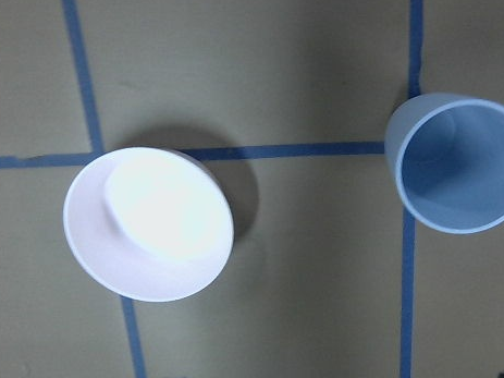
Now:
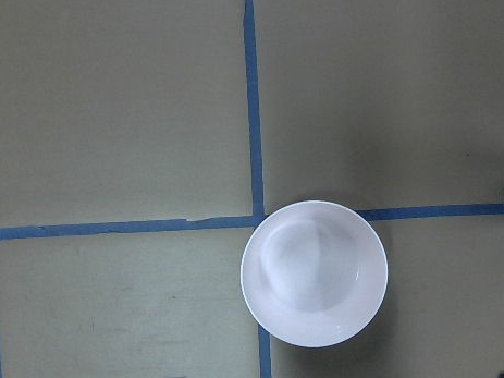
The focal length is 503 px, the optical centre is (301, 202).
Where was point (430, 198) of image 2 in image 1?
[299, 135]
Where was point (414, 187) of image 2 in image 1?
[280, 122]
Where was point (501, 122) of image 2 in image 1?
[387, 44]
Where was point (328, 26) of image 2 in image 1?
out of view
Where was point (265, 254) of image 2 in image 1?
[110, 196]
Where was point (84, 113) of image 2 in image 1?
out of view
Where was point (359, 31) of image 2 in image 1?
out of view
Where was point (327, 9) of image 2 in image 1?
out of view
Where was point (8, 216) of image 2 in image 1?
out of view
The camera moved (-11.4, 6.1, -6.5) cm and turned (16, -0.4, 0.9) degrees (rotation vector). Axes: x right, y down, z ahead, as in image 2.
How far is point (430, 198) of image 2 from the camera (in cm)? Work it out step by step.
In image 1: (299, 135)
Lens distortion: small
Corrected for the turn = (299, 135) rotated by (-16, 0.4, -0.9) degrees = (303, 276)
Parallax in x = 303 - 430 = -127 px
Pixels from centre = 303 - 301 = 2 px
Depth = (focal length * move right - pixels from centre * move ahead) / parallax = (503 * (-11.4) - 2 * (-6.5)) / (-127) = (-5734.2 - (-13)) / (-127) = -5721.2 / (-127) = 45.0 cm
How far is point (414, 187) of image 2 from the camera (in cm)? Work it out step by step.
In image 1: (280, 122)
Lens distortion: small
Corrected for the turn = (280, 122) rotated by (-16, 0.4, -0.9) degrees = (283, 264)
Parallax in x = 283 - 414 = -131 px
Pixels from centre = 283 - 301 = -18 px
Depth = (focal length * move right - pixels from centre * move ahead) / parallax = (503 * (-11.4) - (-18) * (-6.5)) / (-131) = (-5734.2 - 117) / (-131) = -5851.2 / (-131) = 44.7 cm
